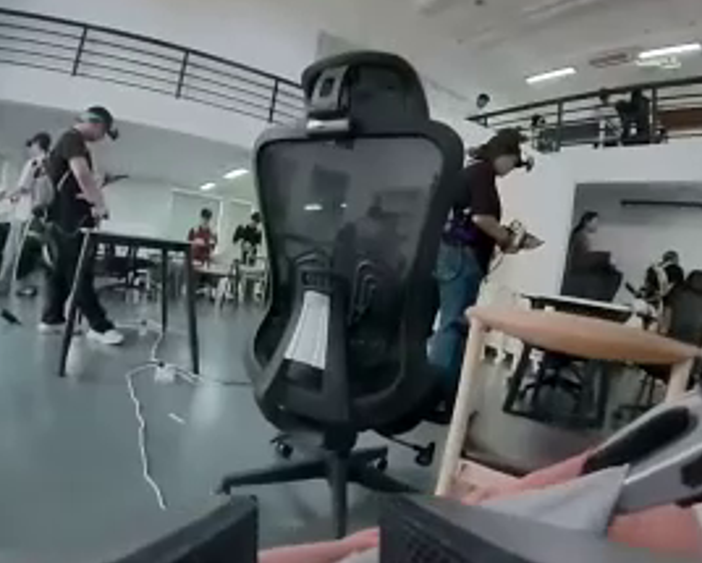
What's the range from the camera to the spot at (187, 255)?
198.7cm
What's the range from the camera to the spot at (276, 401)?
89.1cm
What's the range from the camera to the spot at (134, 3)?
473.1cm
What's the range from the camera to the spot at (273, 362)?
91.1cm
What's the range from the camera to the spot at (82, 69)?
453.5cm
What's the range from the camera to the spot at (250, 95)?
592.3cm
